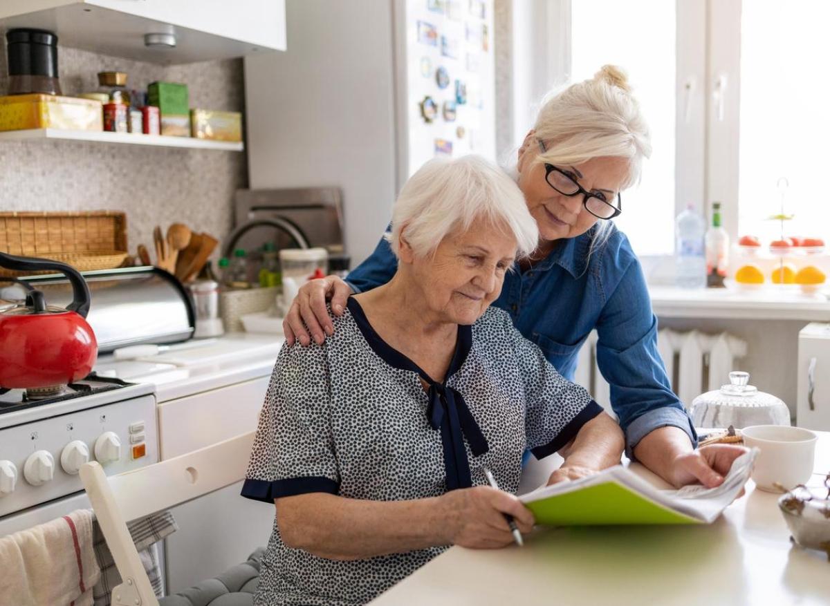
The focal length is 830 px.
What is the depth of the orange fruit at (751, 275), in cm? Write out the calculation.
Opposite edges: (734, 275), (764, 275)
True span ≈ 9.6 cm
Span in the image = 764 - 734 = 30 px
Depth = focal length * true span / span in the image = 830 * 9.6 / 30 = 265.6 cm
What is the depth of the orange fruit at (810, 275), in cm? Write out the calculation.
Opposite edges: (795, 275), (826, 275)
True span ≈ 9.6 cm
Span in the image = 826 - 795 = 31 px
Depth = focal length * true span / span in the image = 830 * 9.6 / 31 = 257.0 cm
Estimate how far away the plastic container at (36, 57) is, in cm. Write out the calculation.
Opposite edges: (31, 28), (31, 94)
True span ≈ 16.4 cm
Span in the image = 94 - 28 = 66 px
Depth = focal length * true span / span in the image = 830 * 16.4 / 66 = 206.2 cm
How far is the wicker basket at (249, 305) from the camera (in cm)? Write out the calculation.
Opposite edges: (220, 306), (276, 306)
True span ≈ 17.4 cm
Span in the image = 276 - 220 = 56 px
Depth = focal length * true span / span in the image = 830 * 17.4 / 56 = 257.9 cm
